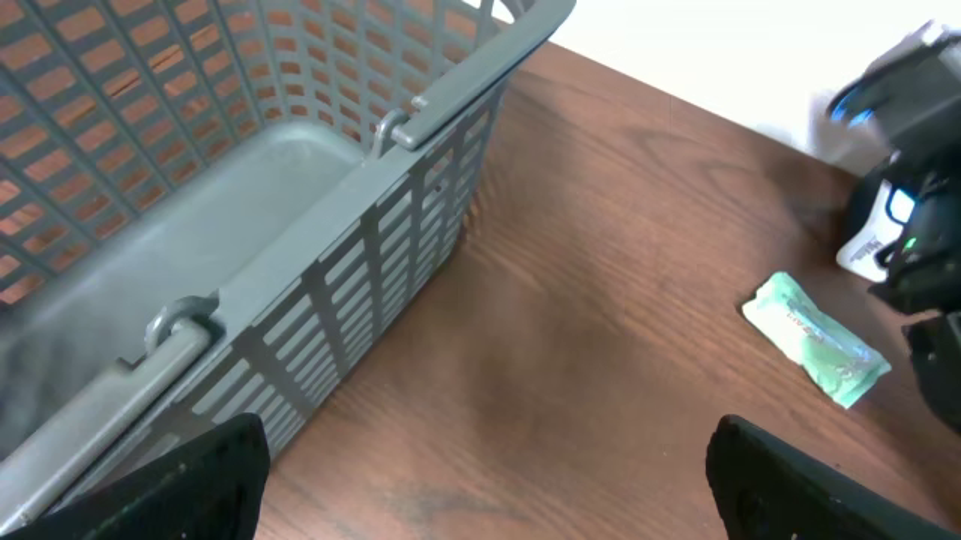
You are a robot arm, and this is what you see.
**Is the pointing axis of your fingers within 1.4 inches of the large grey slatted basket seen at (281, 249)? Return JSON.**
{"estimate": false}

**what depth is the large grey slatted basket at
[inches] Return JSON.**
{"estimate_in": 6.4}

